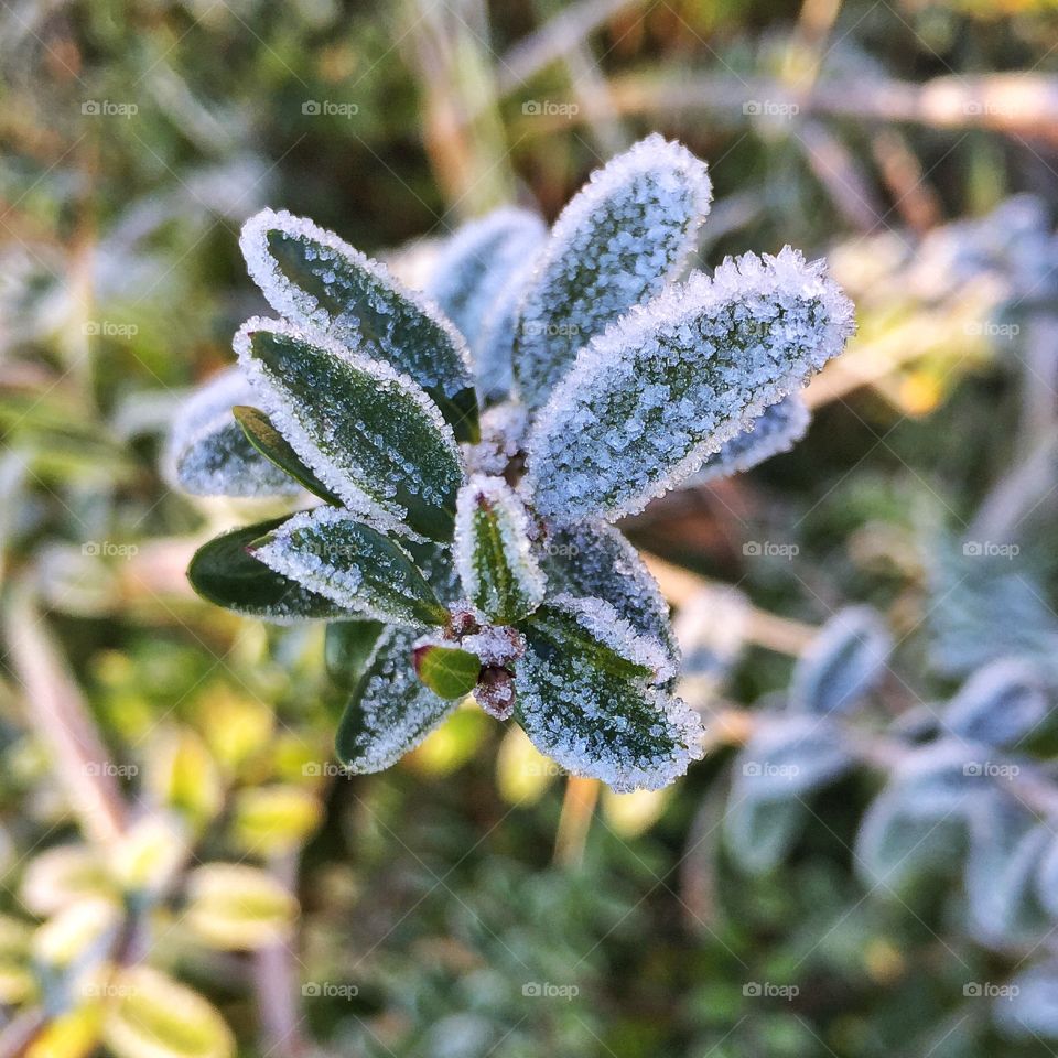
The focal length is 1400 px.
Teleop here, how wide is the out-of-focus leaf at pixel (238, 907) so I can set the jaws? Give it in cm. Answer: approx. 0.8 cm
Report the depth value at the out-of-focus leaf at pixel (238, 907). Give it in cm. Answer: approx. 12.9 cm
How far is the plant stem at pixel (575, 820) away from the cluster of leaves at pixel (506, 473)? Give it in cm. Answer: approx. 7.5 cm
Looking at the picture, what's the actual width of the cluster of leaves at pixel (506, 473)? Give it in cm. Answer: approx. 3.5 cm
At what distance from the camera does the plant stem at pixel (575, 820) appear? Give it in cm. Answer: approx. 14.5 cm
